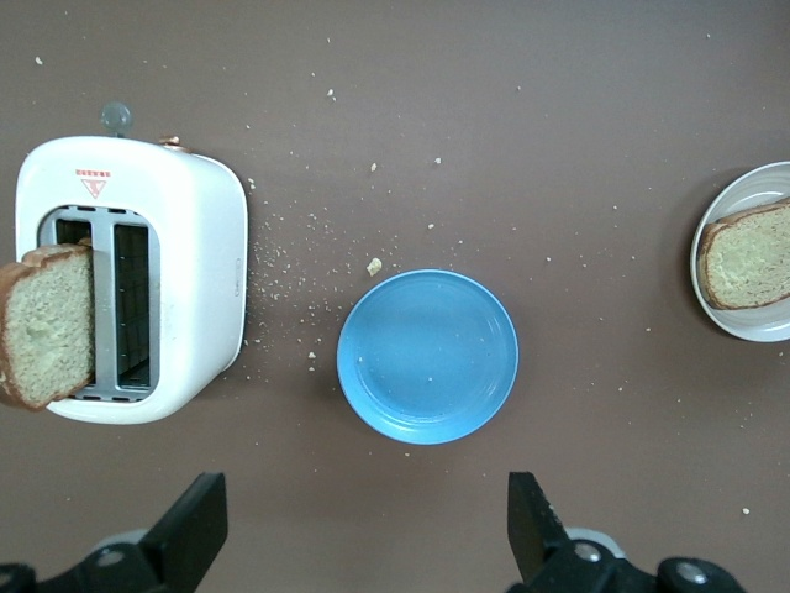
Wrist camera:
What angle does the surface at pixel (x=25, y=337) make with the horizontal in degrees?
86
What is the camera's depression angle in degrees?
80
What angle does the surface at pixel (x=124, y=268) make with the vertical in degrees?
17
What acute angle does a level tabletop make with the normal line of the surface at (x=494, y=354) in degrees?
75
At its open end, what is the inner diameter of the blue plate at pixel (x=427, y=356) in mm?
185
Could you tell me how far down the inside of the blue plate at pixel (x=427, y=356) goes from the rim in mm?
17
